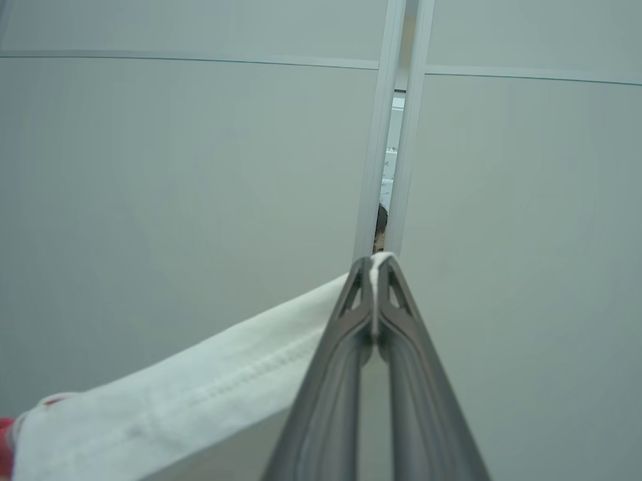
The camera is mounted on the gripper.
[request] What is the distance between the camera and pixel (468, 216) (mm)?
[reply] Around 432mm
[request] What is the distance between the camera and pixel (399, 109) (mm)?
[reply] Around 459mm
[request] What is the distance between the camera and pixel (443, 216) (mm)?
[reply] Around 441mm
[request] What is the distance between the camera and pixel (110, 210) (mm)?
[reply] Around 575mm
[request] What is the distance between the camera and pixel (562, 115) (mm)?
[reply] Around 402mm
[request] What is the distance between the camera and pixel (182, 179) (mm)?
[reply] Around 543mm
